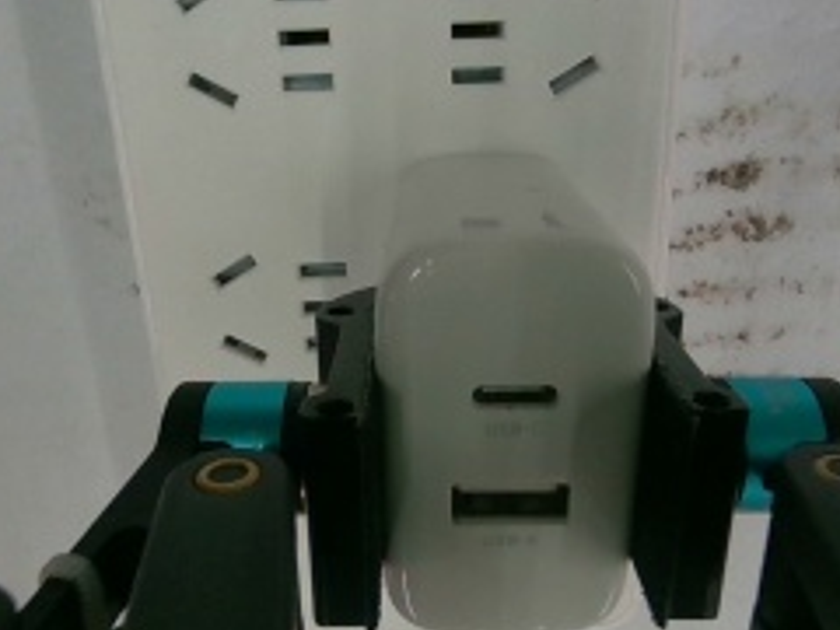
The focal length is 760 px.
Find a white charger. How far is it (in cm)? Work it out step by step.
Pixel: (512, 295)
Opposite edges: (386, 393), (642, 393)
Size in pixels = 642 - 386 = 256 px
True size ≈ 2.8 cm
Depth = focal length · true size / size in pixels = 760 · 2.8 / 256 = 8.3 cm
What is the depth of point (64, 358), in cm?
15.9
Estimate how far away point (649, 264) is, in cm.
11.5
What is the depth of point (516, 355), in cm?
8.0
